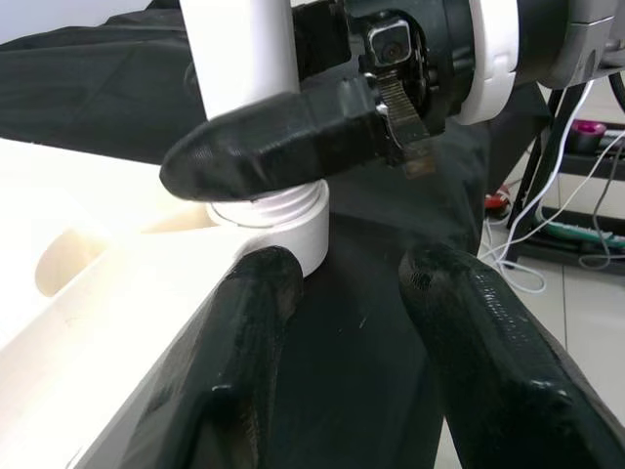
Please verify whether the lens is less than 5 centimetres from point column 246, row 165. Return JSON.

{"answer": false}

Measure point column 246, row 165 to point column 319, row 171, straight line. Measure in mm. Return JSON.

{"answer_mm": 21}

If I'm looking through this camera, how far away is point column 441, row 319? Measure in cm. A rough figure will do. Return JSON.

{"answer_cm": 8}

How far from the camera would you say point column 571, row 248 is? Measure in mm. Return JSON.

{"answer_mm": 898}

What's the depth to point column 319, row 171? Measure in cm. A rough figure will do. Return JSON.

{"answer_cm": 11}

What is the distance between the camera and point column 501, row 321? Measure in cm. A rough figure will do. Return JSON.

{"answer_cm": 6}

